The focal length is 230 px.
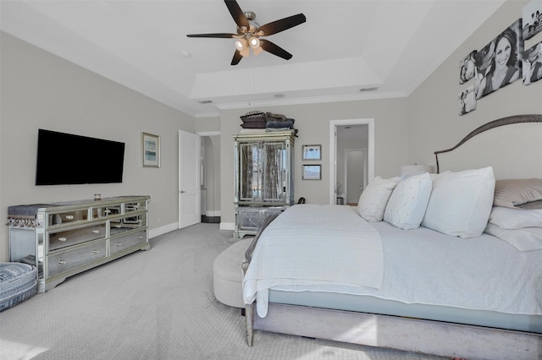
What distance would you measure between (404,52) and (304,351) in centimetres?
338

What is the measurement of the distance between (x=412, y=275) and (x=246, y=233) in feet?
10.7

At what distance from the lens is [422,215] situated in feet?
5.41

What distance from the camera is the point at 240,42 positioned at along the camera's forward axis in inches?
101

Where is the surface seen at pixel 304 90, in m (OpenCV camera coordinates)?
(0.59, -1.57, 4.10)

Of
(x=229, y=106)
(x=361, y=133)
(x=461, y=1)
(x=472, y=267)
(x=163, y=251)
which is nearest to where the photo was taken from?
(x=472, y=267)

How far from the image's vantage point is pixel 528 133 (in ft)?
5.39

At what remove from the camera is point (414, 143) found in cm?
391

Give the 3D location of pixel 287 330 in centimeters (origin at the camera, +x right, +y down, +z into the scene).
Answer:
(11, 99, 153)

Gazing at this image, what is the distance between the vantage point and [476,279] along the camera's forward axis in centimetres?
125

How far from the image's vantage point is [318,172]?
456 cm

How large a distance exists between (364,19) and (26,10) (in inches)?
138

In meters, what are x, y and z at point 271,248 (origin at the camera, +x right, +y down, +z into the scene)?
(0.00, 0.44, 1.49)

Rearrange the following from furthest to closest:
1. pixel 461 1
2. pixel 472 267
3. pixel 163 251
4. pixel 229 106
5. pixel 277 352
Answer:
pixel 229 106 > pixel 163 251 > pixel 461 1 > pixel 277 352 > pixel 472 267

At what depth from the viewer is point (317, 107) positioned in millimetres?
4570

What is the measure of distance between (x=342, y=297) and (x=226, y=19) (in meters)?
3.16

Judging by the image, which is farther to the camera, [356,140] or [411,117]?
[356,140]

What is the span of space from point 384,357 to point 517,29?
8.45ft

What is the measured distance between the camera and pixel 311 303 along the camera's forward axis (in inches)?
58.6

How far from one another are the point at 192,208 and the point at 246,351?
169 inches

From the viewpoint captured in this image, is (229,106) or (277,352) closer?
(277,352)

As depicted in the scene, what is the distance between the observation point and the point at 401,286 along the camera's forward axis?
133 centimetres

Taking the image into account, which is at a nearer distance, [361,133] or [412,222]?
[412,222]
